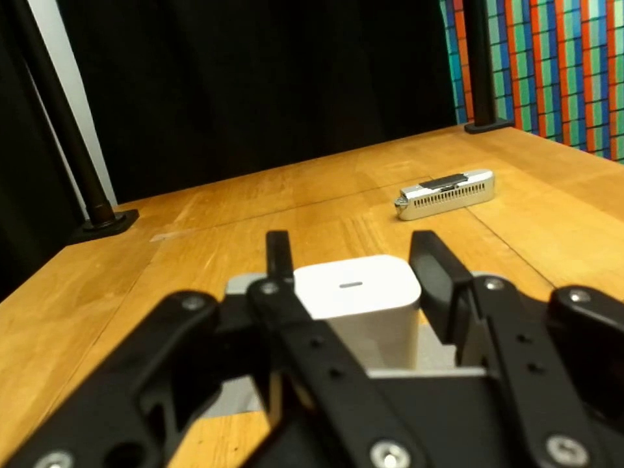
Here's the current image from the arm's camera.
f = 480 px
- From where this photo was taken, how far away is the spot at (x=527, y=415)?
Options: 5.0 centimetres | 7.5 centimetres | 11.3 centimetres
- 7.5 centimetres
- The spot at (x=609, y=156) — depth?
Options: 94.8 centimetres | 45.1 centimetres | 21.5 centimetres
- 94.8 centimetres
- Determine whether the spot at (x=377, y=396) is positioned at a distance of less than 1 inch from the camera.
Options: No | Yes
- No
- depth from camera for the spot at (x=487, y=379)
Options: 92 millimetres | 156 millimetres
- 92 millimetres
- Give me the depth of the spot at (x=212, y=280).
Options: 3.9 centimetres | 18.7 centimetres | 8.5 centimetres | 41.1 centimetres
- 41.1 centimetres
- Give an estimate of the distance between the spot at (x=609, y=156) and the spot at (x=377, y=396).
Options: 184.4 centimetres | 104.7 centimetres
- 104.7 centimetres
